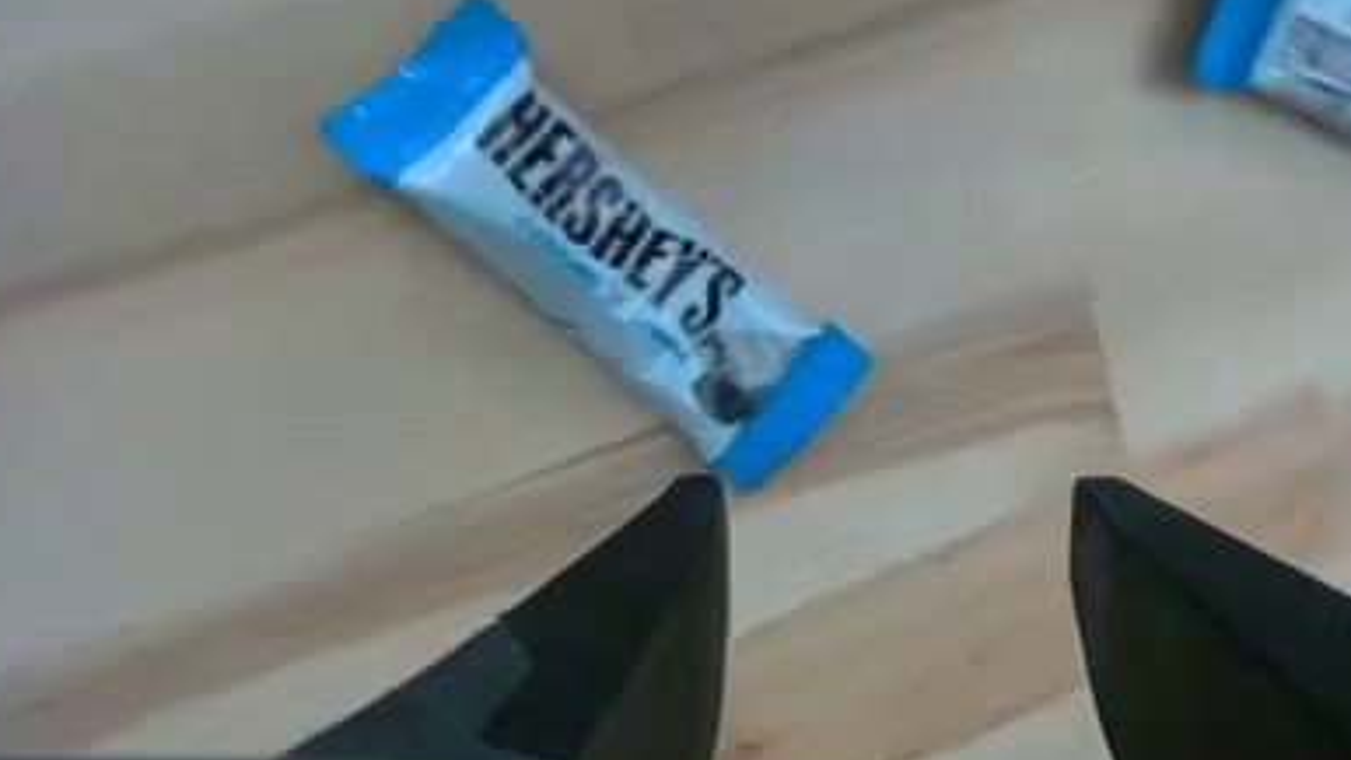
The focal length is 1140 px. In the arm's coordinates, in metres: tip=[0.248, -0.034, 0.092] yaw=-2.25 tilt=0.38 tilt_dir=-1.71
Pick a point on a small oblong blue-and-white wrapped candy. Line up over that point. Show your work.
Small oblong blue-and-white wrapped candy: pixel (596, 239)
Spot straight below the gripper: (689, 358)
Error right in the image: about -0.016 m
Error up in the image: about 0.021 m
Image right, in the arm's axes = (cos(yaw), sin(yaw)) = (cos(-2.25), sin(-2.25)) = (-0.628, -0.778)
Image up, in the arm's axes = (-sin(yaw), cos(yaw)) = (0.778, -0.628)
Move = error right * image right + error up * image up = -0.016 * (-0.628, -0.778) + 0.021 * (0.778, -0.628) = (0.026, -0.001) m
New position = tip + move = (0.248, -0.034) + (0.026, -0.001) = (0.274, -0.035) m
Distance to move = sqrt(0.026^2 + (-0.001)^2) = 0.026 m
Lined up to begin with (within 0.02 m)? 0.026 >= 0.02, so no
